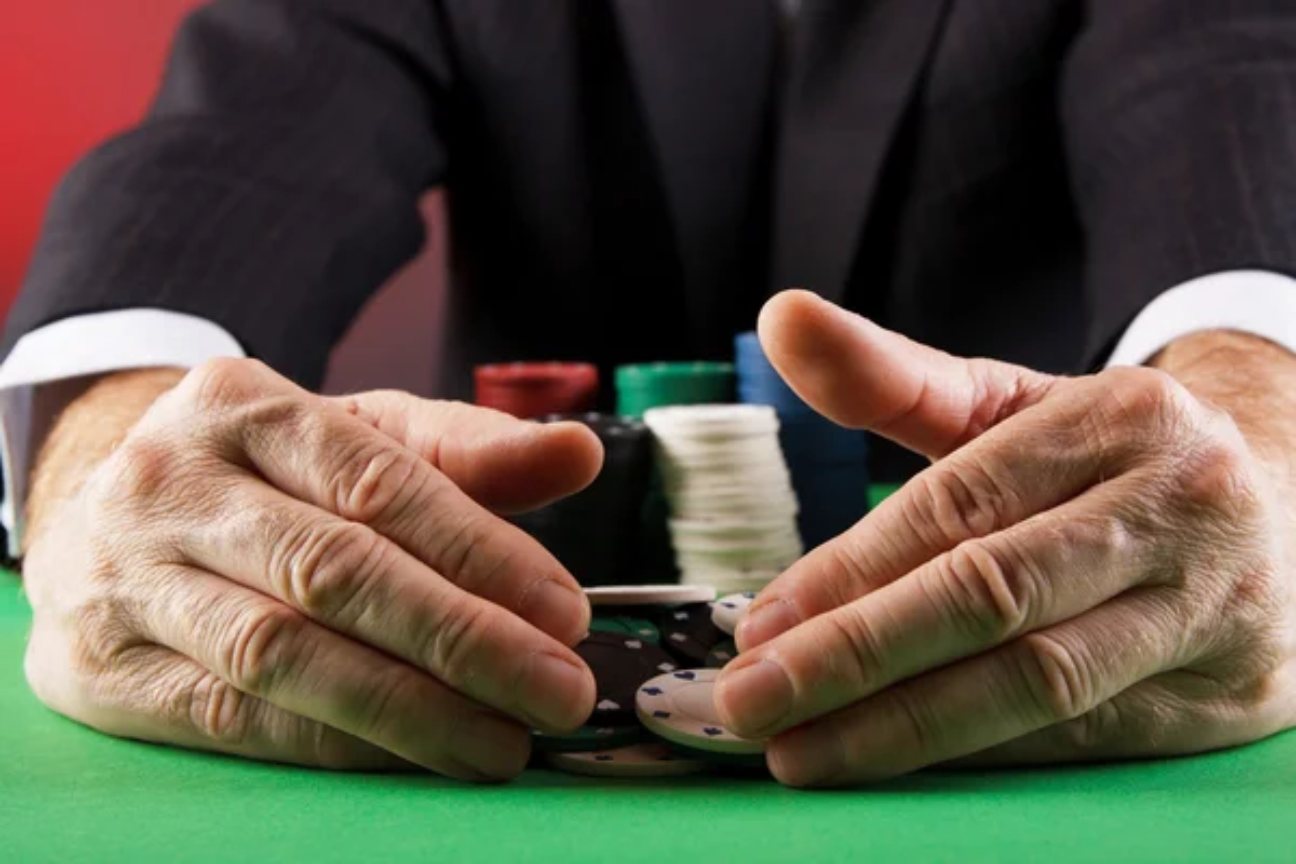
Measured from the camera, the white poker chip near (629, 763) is 44.5 centimetres away.
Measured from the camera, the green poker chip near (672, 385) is 71.5 centimetres away.
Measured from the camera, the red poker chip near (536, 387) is 71.4 centimetres away.
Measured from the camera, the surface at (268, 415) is 45.4 centimetres away.
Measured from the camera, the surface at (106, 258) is 63.9 centimetres away.
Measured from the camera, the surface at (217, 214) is 67.5 centimetres away.
